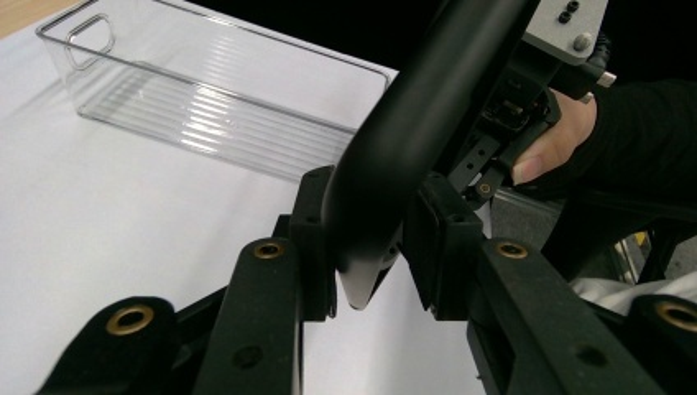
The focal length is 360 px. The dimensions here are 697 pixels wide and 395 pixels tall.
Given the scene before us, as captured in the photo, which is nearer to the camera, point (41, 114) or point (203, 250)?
point (203, 250)

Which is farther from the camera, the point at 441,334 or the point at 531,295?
the point at 441,334

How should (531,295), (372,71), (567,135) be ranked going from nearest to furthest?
(531,295) → (567,135) → (372,71)

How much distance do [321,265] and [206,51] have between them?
0.405 m

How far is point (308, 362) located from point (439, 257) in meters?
0.177

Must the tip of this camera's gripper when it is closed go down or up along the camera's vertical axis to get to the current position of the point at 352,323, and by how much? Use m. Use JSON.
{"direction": "down", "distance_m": 0.081}

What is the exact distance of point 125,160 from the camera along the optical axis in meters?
0.290

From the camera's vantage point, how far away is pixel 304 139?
0.352 meters

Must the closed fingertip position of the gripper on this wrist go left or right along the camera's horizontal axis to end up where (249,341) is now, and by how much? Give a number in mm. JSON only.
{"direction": "left", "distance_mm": 25}

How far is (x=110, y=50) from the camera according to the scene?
36.8cm

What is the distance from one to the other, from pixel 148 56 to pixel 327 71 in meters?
0.197

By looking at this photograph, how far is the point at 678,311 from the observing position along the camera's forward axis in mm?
62

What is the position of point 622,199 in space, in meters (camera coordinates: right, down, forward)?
(0.270, 0.002, 0.350)

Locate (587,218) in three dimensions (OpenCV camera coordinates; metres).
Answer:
(0.284, 0.024, 0.421)

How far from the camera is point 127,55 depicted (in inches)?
14.55

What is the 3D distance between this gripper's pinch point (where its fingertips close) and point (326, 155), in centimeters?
23.8

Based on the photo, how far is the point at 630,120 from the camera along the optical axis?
0.275 m

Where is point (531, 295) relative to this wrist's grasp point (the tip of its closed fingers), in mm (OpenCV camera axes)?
(23, 10, -51)

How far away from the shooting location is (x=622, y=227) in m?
0.408

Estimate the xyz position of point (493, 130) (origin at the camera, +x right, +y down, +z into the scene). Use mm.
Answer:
(78, -36, 192)

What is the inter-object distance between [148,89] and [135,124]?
0.050m

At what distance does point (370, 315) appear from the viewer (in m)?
0.257

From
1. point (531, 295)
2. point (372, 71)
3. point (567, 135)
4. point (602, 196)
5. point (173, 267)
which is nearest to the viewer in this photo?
point (531, 295)

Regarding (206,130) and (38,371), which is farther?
(206,130)

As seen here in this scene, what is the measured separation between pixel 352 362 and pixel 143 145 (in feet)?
0.803

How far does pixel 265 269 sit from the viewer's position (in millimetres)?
72

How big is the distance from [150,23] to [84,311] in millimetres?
347
